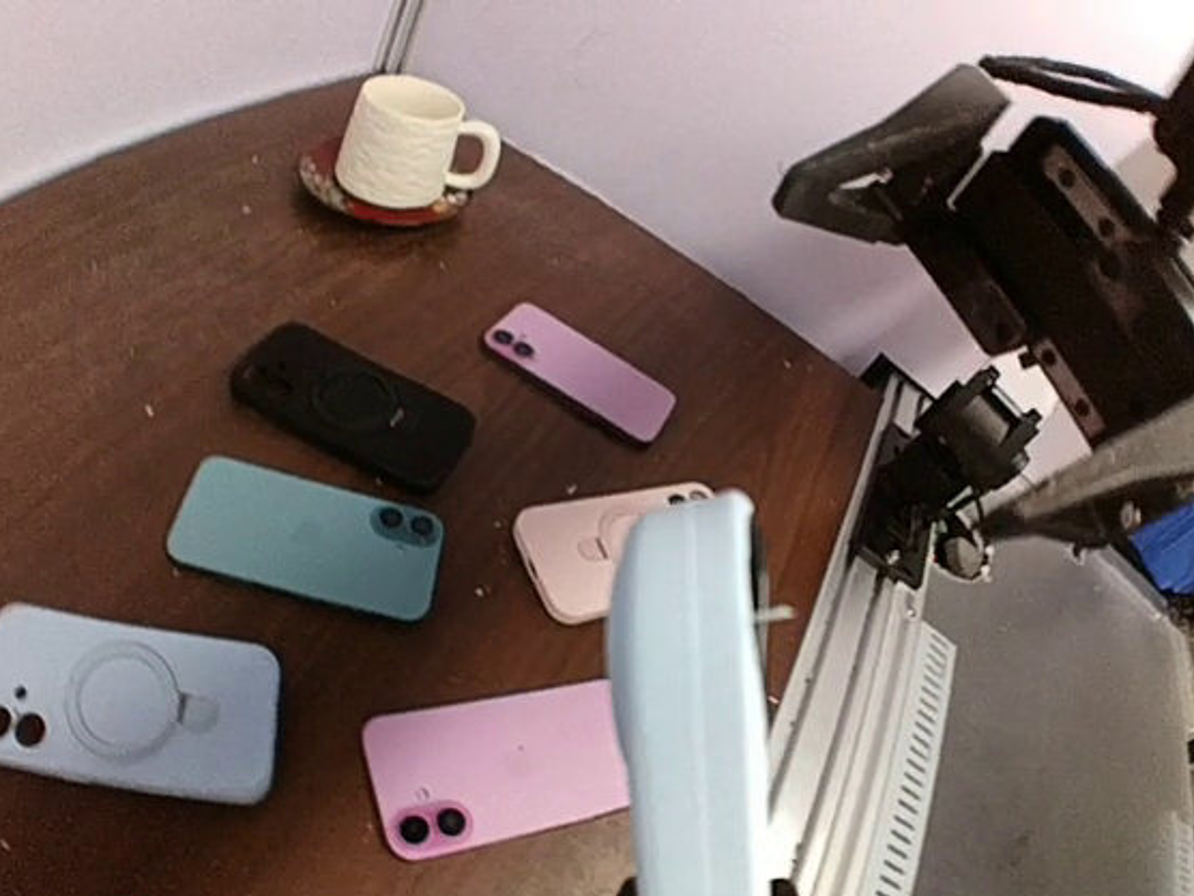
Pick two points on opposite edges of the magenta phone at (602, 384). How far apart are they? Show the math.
True size ≈ 14.8 cm
Edges: (499, 321), (665, 424)
Apparent size = √((665 - 499)² + (424 - 321)²) = 195 px
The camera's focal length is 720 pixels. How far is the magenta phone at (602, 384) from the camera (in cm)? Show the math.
Depth = focal length · true size / apparent size = 720 · 14.8 / 195 = 54.6 cm
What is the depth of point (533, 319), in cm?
52.9
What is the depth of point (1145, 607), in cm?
80.4
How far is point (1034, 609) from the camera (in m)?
0.651
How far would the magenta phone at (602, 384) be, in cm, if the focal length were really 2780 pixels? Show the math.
Depth = focal length · true size / apparent size = 2780 · 14.8 / 195 = 211.0 cm
